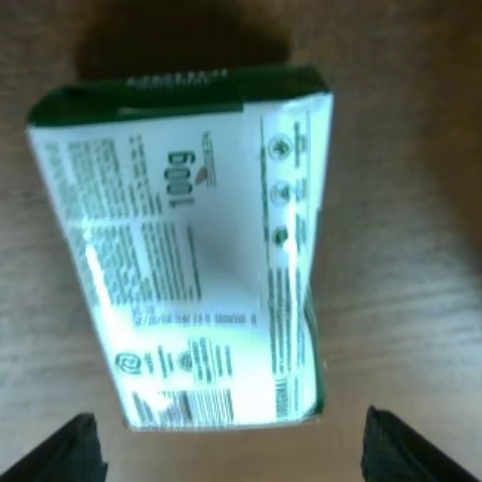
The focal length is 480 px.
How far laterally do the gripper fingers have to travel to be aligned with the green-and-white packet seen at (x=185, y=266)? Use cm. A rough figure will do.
1 to the left
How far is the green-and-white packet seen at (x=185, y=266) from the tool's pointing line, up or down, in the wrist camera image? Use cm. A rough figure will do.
3 up
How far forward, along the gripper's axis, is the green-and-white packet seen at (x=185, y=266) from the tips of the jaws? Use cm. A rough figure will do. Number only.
2
